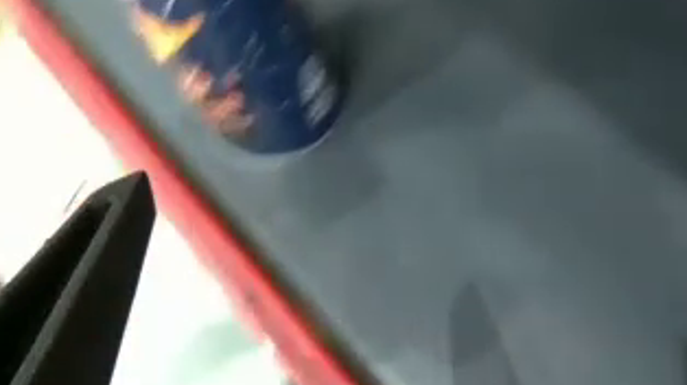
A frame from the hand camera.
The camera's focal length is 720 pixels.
How far is the grey shelf board at x=604, y=156 from pixel x=607, y=285?
2.2 inches
closest to cam between the grey shelf board at x=604, y=156 and pixel x=311, y=14?
The grey shelf board at x=604, y=156
Can you tell how far pixel x=353, y=27 is from the camera?
13.7 inches
how far away is pixel x=62, y=53 from the camera in this shot
15.1 inches
